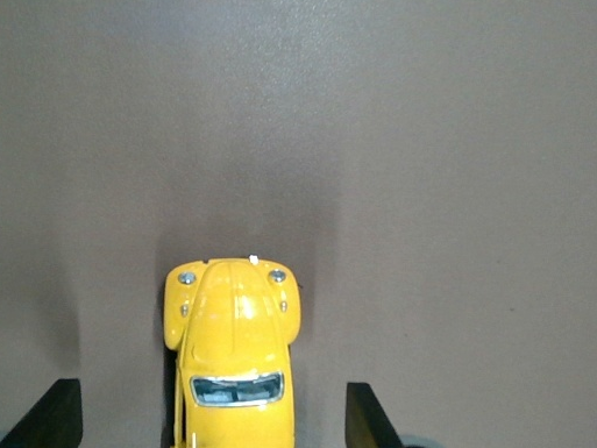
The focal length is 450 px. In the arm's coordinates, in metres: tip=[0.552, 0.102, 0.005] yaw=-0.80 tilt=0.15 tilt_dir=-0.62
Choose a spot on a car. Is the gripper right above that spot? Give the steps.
Car: at (231, 389)
Spot straight below the gripper: (217, 391)
Offset right in the picture: about 0.003 m
Offset up in the picture: about 0.011 m
Picture right, in the arm's axes = (cos(yaw), sin(yaw)) = (cos(-0.80), sin(-0.80)) = (0.697, -0.717)
Picture up, in the arm's axes = (-sin(yaw), cos(yaw)) = (0.717, 0.697)
Move = offset right * picture right + offset up * picture up = 0.003 * (0.697, -0.717) + 0.011 * (0.717, 0.697) = (0.010, 0.006) m
New position = tip + move = (0.552, 0.102) + (0.010, 0.006) = (0.562, 0.108) m
Distance to move = sqrt(0.010^2 + 0.006^2) = 0.012 m
Lined up (within 0.02 m)? 0.012 < 0.02, so yes
